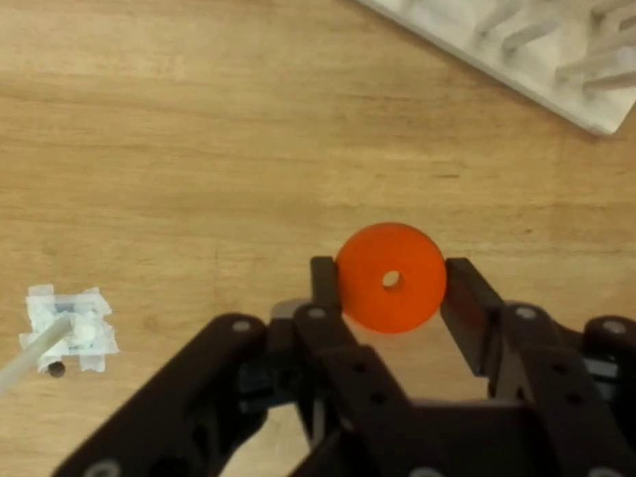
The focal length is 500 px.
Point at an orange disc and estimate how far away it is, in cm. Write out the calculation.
Position in the image: (388, 260)
Edges: (387, 222), (397, 332)
Size in pixels = sqrt((397 - 387)**2 + (332 - 222)**2) = 110 px
Physical size ~ 3.7 cm
Distance = focal length * physical size / size in pixels = 500 * 3.7 / 110 = 16.8 cm
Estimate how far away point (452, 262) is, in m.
0.162
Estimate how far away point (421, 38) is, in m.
0.226
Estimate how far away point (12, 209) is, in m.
0.243
